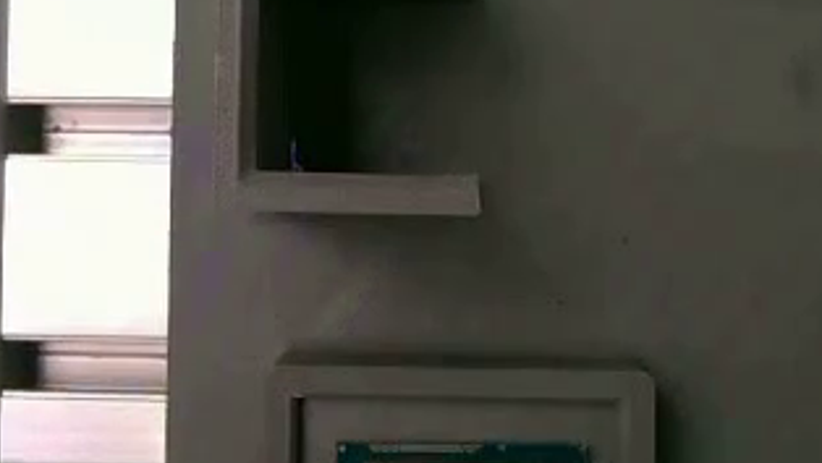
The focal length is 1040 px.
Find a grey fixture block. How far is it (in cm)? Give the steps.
Pixel: (328, 401)
Edges: (270, 421), (655, 421)
Span in the image = 655 - 270 = 385 px
Physical span ~ 5.7 cm
Depth = focal length * physical span / span in the image = 1040 * 5.7 / 385 = 15.4 cm
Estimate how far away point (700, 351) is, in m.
0.165
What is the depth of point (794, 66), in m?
0.166
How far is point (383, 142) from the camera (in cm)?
16.6
